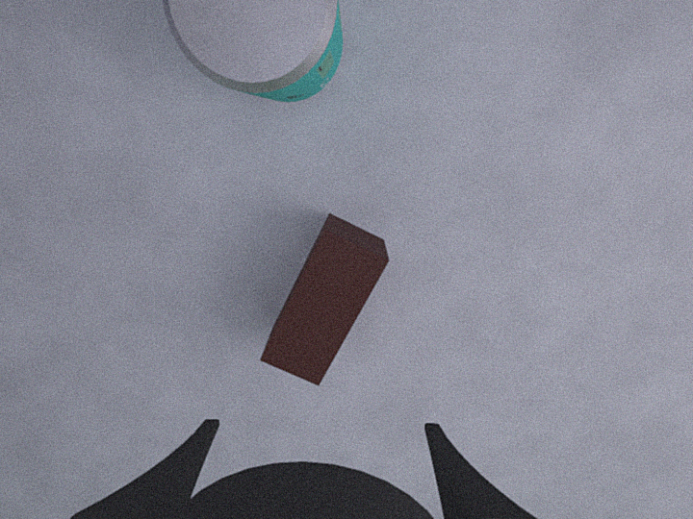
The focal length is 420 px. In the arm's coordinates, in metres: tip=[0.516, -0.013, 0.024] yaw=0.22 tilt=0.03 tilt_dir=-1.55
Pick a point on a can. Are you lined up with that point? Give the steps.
Can: at (261, 43)
Spot straight below the gripper: (333, 308)
Error right in the picture ~ -0.029 m
Error up in the picture ~ 0.151 m
Picture right, in the arm's axes = (cos(yaw), sin(yaw)) = (cos(0.22), sin(0.22)) = (0.976, 0.218)
Picture up, in the arm's axes = (-sin(yaw), cos(yaw)) = (-0.218, 0.976)
Move = error right * picture right + error up * picture up = -0.029 * (0.976, 0.218) + 0.151 * (-0.218, 0.976) = (-0.061, 0.141) m
Target = tip + move = (0.516, -0.013) + (-0.061, 0.141) = (0.455, 0.128) m
Distance to move = sqrt((-0.061)**2 + 0.141**2) = 0.154 m
Lined up (within 0.02 m)? 0.154 >= 0.02, so no
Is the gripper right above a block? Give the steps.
Block: at (325, 300)
Spot straight below the gripper: (333, 308)
Error right in the picture ~ -0.006 m
Error up in the picture ~ 0.005 m
Picture right, in the arm's axes = (cos(yaw), sin(yaw)) = (cos(0.22), sin(0.22)) = (0.976, 0.218)
Picture up, in the arm's axes = (-sin(yaw), cos(yaw)) = (-0.218, 0.976)
Move = error right * picture right + error up * picture up = -0.006 * (0.976, 0.218) + 0.005 * (-0.218, 0.976) = (-0.007, 0.004) m
Target = tip + move = (0.516, -0.013) + (-0.007, 0.004) = (0.509, -0.009) m
Distance to move = sqrt((-0.007)**2 + 0.004**2) = 0.008 m
Lined up (within 0.02 m)? 0.008 < 0.02, so yes
